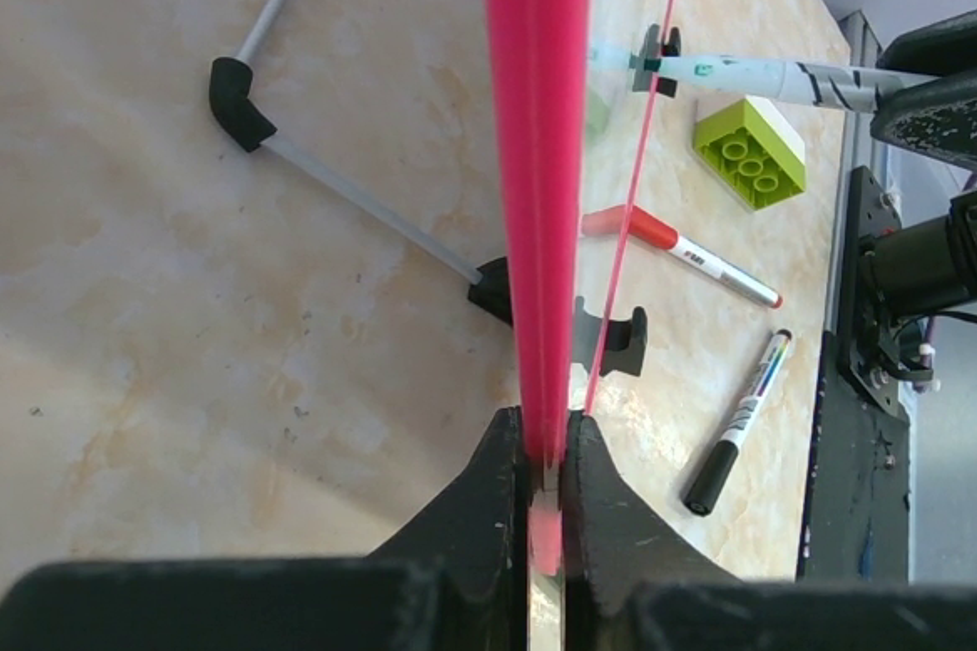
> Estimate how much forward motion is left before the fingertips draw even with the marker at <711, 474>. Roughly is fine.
About 8 centimeters.
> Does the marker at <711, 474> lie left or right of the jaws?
Right.
